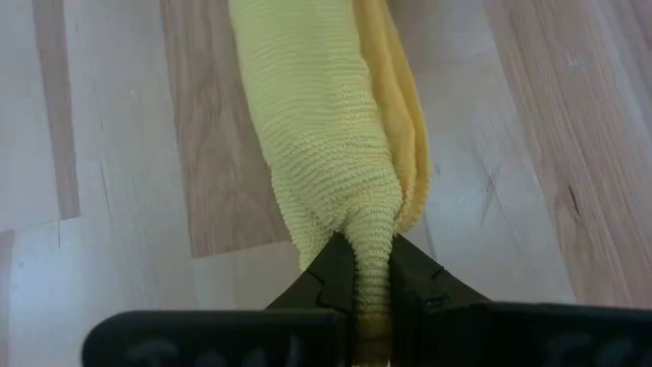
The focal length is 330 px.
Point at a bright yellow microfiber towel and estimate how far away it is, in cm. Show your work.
Location: (322, 122)
Edges: (272, 176), (418, 140)
Apparent span = √((418 − 272)² + (176 − 140)²) = 150 px
Actual span ≈ 4.8 cm
Distance = focal length × actual span ÷ apparent span = 330 × 4.8 ÷ 150 = 10.6 cm
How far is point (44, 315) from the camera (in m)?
0.127
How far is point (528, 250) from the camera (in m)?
0.119
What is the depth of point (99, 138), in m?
0.137
